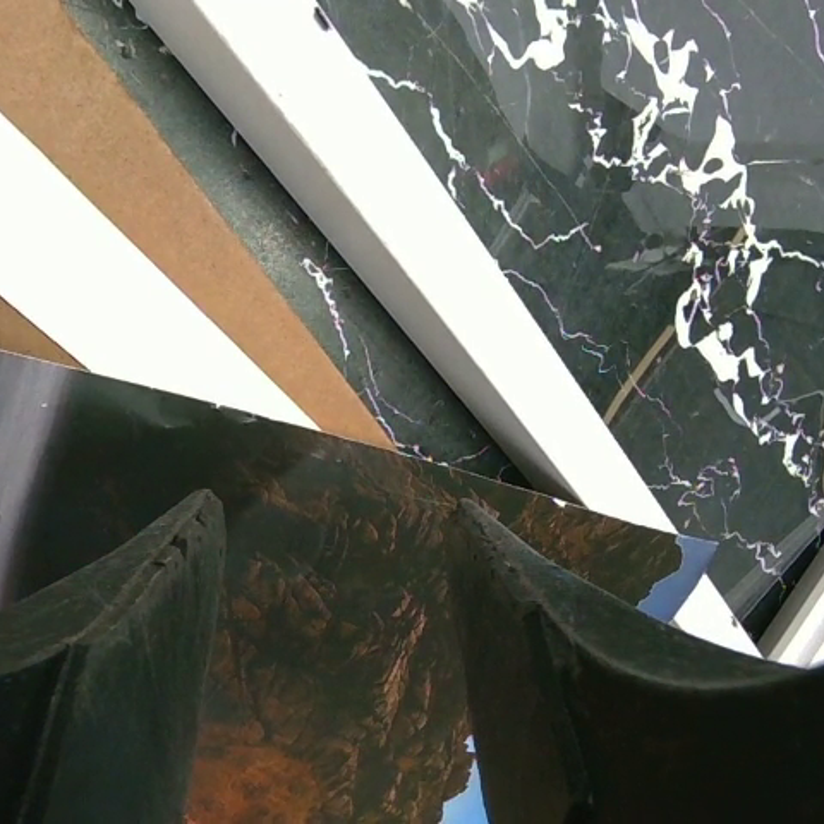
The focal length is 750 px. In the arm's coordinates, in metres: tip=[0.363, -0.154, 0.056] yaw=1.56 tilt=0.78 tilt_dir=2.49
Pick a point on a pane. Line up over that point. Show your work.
Pane: at (759, 184)
Where the gripper would land: (267, 464)
Offset right in the picture ~ 0.189 m
Offset up in the picture ~ 0.067 m
Picture right, in the arm's axes = (cos(yaw), sin(yaw)) = (cos(1.56), sin(1.56)) = (0.011, 1.000)
Picture up, in the arm's axes = (-sin(yaw), cos(yaw)) = (-1.000, 0.011)
Move = offset right * picture right + offset up * picture up = 0.189 * (0.011, 1.000) + 0.067 * (-1.000, 0.011) = (-0.065, 0.190) m
New position = tip + move = (0.363, -0.154) + (-0.065, 0.190) = (0.298, 0.036) m
Distance to move = sqrt((-0.065)**2 + 0.190**2) = 0.201 m
Lined up before the move (within 0.02 m)? 0.201 >= 0.02, so no
